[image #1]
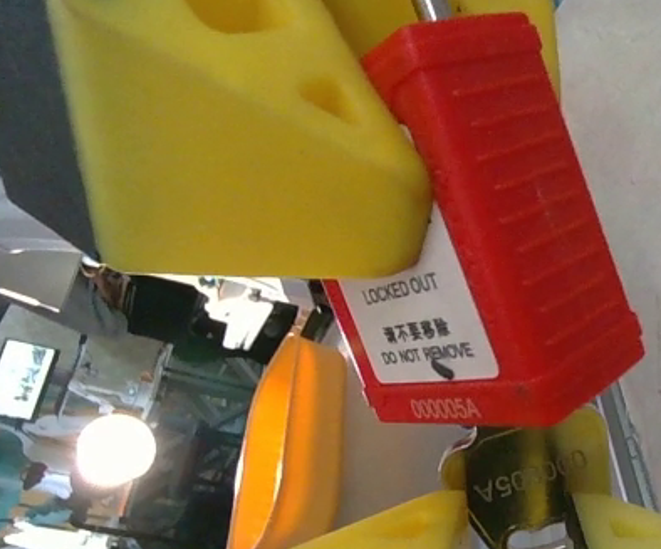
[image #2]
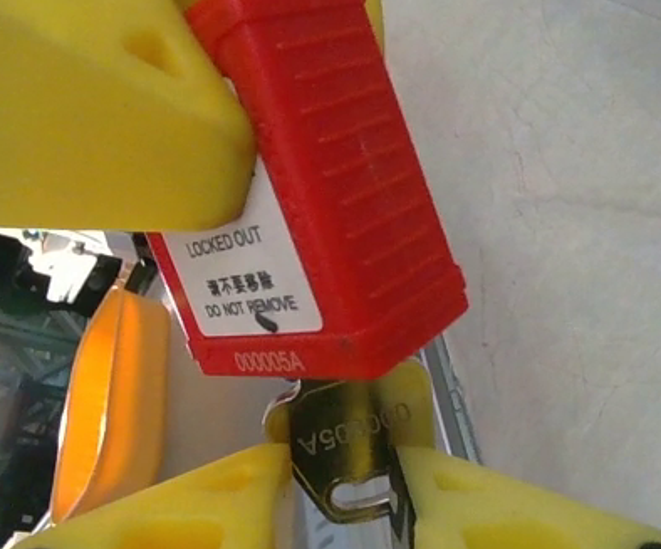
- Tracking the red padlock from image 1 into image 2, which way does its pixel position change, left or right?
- left
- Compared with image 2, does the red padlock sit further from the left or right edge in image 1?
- left
